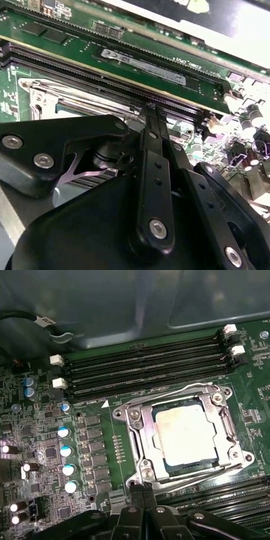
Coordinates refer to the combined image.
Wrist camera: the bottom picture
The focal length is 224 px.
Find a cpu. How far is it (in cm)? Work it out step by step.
Position in the image: (185, 433)
Edges: (180, 407), (192, 462)
Span in pixels = √((192 - 180)² + (462 - 407)²) = 56 px
True span ≈ 4.3 cm
Depth = focal length · true span / span in pixels = 224 · 4.3 / 56 = 17.2 cm
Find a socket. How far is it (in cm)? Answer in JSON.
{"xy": [134, 439], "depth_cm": 17.5}
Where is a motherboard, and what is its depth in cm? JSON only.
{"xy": [33, 455], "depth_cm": 17.3}
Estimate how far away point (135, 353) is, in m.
0.193
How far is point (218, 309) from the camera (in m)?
0.184
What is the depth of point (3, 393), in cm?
18.7
